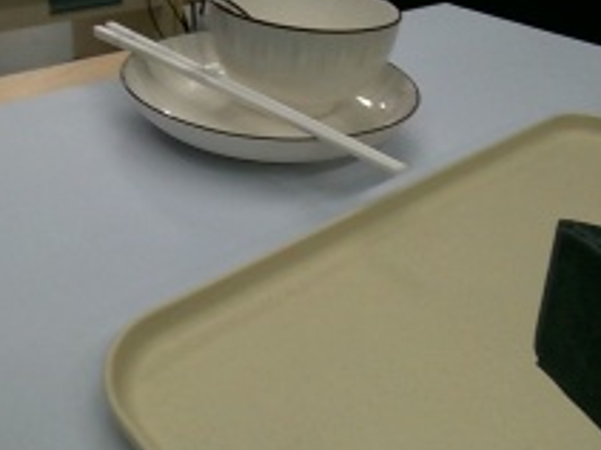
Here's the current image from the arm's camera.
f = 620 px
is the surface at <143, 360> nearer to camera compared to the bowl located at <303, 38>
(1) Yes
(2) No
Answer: (1)
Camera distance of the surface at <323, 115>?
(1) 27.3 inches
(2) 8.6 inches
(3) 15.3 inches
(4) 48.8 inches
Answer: (3)
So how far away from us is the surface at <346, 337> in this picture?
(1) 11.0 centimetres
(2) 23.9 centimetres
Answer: (2)
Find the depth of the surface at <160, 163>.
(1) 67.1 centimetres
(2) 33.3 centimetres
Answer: (2)
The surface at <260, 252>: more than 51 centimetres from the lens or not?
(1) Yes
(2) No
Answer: (2)
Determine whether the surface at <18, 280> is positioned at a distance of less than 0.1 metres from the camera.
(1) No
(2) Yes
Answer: (1)
